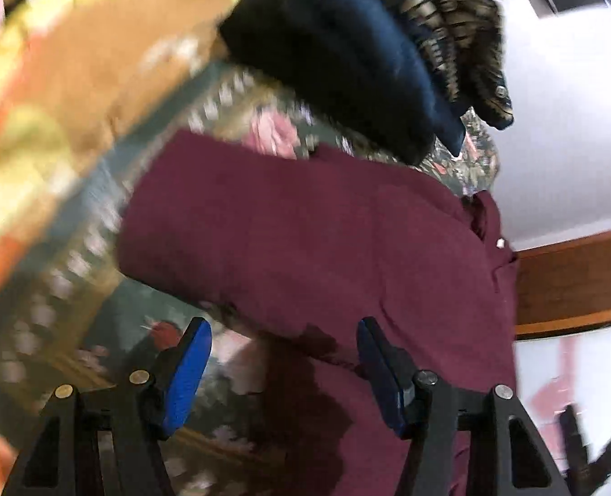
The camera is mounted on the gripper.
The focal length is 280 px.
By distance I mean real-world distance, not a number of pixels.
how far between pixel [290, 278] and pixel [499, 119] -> around 25.4 cm
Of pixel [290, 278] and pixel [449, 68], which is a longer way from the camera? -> pixel [449, 68]
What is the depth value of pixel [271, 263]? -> around 14.1 cm
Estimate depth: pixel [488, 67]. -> around 16.2 cm
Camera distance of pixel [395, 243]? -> around 18.4 cm
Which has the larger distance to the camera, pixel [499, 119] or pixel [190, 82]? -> pixel [499, 119]
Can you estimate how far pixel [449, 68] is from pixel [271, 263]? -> around 22.3 cm
